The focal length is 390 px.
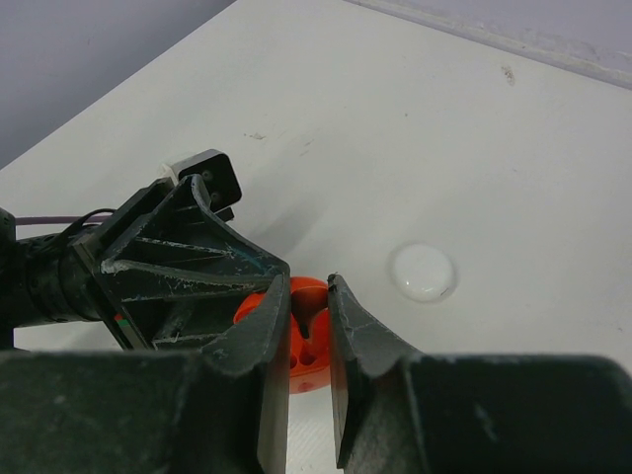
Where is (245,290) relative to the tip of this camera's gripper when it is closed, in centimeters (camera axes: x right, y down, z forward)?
(-2.8, 0.6, 1.5)

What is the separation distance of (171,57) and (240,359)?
619 millimetres

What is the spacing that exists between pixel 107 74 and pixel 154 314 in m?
0.554

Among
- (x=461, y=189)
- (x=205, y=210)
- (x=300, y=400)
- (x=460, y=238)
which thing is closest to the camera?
(x=205, y=210)

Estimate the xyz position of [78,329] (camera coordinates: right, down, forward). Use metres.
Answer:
(-0.226, 0.087, 0.363)

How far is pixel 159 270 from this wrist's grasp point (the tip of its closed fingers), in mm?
68

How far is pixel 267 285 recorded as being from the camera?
6.38 inches

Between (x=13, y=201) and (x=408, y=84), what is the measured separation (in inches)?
19.83

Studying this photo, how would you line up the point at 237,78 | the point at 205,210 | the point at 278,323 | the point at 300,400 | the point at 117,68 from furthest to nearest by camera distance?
the point at 117,68 > the point at 237,78 > the point at 300,400 > the point at 205,210 > the point at 278,323

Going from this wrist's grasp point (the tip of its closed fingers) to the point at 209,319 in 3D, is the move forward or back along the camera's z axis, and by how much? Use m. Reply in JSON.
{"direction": "forward", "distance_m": 0.038}

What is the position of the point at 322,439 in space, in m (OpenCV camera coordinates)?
(0.005, 0.146, 0.277)

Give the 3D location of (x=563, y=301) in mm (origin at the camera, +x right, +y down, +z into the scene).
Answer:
(191, 49, 295)

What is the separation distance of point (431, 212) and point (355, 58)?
254mm

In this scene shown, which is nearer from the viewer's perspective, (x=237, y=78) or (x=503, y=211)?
(x=503, y=211)

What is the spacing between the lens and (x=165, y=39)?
629mm

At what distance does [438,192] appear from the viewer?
1.203 ft

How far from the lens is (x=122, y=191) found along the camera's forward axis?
0.448 metres

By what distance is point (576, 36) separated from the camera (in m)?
0.390

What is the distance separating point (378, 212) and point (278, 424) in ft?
0.998

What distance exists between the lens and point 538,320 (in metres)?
0.292

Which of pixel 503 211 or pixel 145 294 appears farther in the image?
pixel 503 211

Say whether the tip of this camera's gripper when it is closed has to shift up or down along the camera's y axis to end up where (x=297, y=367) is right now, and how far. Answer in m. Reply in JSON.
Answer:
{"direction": "down", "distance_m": 0.030}

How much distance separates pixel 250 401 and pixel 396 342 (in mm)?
43

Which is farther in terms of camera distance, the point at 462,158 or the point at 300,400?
the point at 462,158

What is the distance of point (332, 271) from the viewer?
0.345m

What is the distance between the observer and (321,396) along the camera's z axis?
0.961 feet

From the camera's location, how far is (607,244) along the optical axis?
1.021 ft
